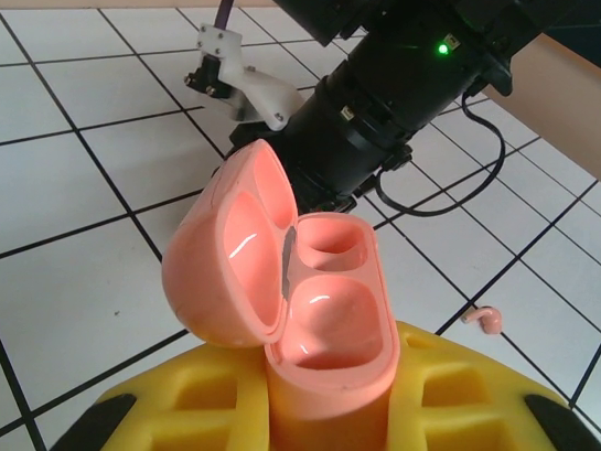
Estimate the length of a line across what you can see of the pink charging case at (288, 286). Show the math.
Real size ≈ 4.2 cm
Edges: (201, 195), (387, 391)
Size in the image = sqrt((387 - 201)^2 + (391 - 195)^2) = 270 px
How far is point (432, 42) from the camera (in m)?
0.195
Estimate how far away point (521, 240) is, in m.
0.457
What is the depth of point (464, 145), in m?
0.565
